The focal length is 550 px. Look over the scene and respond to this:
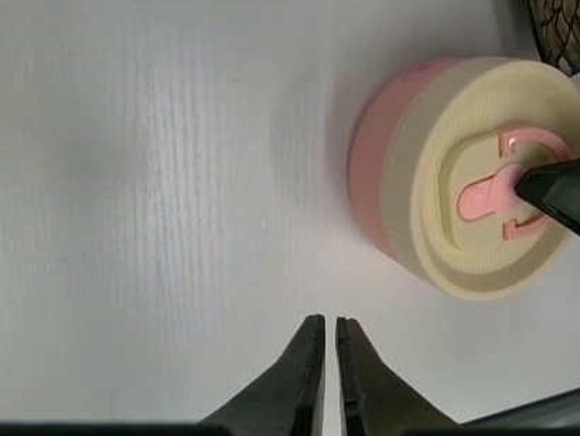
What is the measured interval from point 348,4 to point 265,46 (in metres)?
0.05

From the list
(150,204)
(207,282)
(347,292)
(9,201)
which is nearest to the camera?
(9,201)

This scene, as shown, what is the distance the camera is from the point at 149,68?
9.42 inches

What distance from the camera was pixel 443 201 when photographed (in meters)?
0.25

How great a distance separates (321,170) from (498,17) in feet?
0.43

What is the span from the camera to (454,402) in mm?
375

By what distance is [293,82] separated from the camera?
0.869 ft

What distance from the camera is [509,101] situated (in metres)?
0.24

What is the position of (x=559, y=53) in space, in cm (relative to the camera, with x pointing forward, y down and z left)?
(29.6, -9.1, -14.8)

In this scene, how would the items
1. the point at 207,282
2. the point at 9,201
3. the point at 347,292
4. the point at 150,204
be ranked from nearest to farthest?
the point at 9,201
the point at 150,204
the point at 207,282
the point at 347,292

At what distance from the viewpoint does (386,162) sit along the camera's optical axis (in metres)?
0.25

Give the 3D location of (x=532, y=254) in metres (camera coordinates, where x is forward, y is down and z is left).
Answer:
(0.274, 0.018, -0.126)

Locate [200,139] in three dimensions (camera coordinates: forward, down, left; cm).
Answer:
(25.5, -3.5, 4.0)

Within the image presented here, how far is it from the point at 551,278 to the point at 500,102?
0.625 ft

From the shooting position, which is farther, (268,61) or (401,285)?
(401,285)

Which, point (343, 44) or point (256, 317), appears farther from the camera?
point (256, 317)

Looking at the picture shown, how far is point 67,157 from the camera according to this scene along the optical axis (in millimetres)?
236

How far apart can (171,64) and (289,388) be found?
185mm

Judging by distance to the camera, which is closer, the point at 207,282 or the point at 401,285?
the point at 207,282

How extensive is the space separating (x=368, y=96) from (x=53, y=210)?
0.16 m

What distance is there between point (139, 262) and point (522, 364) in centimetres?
29.1

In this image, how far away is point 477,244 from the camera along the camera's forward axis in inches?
10.20

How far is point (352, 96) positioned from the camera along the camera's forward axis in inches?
10.97
